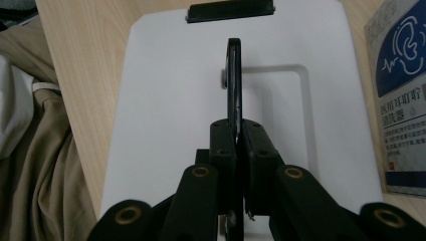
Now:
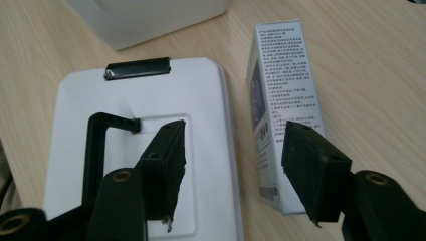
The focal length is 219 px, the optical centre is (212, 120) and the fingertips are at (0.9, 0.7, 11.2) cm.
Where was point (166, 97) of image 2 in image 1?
[270, 44]
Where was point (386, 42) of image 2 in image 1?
out of view
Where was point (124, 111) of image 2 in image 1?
[211, 62]
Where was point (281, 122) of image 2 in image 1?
out of view
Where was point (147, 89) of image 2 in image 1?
[243, 34]
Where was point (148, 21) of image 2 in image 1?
out of view
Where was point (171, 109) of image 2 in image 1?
[278, 60]
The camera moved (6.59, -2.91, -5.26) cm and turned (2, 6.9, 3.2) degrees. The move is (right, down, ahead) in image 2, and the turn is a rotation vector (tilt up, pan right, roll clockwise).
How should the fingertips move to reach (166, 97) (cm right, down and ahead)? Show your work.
Match in image 1: (270, 44)
Lens distortion: small
Without the rotation = (270, 44) rotated by (-2, -6.9, -3.2) degrees = (238, 52)
Parallax in x = 238 - 166 = 72 px
Pixels from centre = 238 - 212 = 26 px
Depth = (focal length * move right - pixels from centre * move ahead) / parallax = (219 * 6.59 - 26 * (-5.26)) / 72 = (1443.21 - (-136.76)) / 72 = 1579.97 / 72 = 21.9 cm
Right of the camera = (x - centre x) * depth / focal length = (166 - 212) * 21.9 / 219 = -4.6 cm
Down from the camera = (y - centre y) * depth / focal length = (97 - 120) * 21.9 / 219 = -2.3 cm
From the fingertips = (right, down, depth) - fingertips = (-4.6, -2.3, 21.9) - (0.9, 0.7, 11.2) = (-5.5, -3.0, 10.7) cm
Between the fingers? no
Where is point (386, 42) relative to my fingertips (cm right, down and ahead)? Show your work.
Match in image 1: out of view, so can't triangulate
Depth by eye ~ 25.2 cm
Right of the camera ~ 20.2 cm
Down from the camera ~ -9.0 cm
From the fingertips = (right, down, depth) - fingertips = (20.2, -9.0, 25.2) - (0.9, 0.7, 11.2) = (19.3, -9.7, 14.0) cm
Between the fingers? no
